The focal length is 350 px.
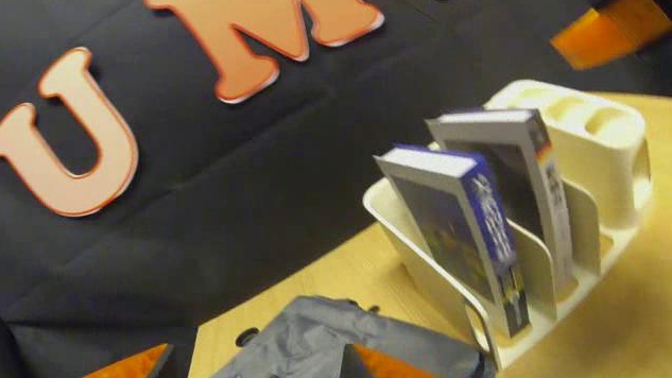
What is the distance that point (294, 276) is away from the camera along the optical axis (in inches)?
27.05

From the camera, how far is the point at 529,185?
319mm

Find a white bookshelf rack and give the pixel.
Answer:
(598, 135)

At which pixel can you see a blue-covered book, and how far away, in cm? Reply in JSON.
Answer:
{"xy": [460, 232], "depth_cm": 32.8}

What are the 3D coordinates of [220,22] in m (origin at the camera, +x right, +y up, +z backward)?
(-0.181, 0.334, -0.503)

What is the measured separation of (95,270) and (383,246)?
0.583 m

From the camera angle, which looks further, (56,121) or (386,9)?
(386,9)

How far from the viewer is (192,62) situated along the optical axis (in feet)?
1.678

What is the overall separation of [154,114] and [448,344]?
23.27 inches

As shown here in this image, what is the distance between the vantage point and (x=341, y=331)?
0.454 meters

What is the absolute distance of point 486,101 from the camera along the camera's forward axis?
0.715m

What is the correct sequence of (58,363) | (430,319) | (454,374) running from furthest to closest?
(58,363)
(430,319)
(454,374)

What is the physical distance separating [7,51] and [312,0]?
604 mm

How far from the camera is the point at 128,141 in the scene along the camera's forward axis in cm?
50.1

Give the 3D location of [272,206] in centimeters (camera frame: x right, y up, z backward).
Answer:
(-11.9, -3.7, -62.9)

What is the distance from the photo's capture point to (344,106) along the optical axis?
62.5 centimetres

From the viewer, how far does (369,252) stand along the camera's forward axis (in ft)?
2.120

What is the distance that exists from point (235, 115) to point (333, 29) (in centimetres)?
26.0

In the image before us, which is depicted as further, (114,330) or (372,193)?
(114,330)
